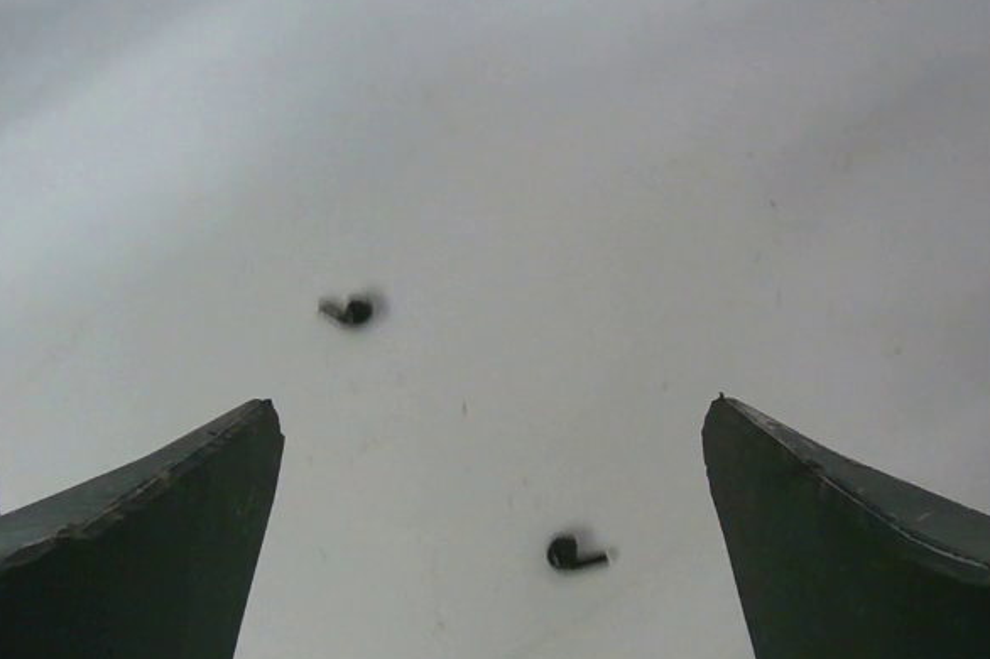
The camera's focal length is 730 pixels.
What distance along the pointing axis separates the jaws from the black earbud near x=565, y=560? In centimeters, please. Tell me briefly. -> 5.8 cm along the approach axis.
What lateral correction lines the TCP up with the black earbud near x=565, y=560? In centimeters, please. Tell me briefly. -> Probably 3.5 cm right.
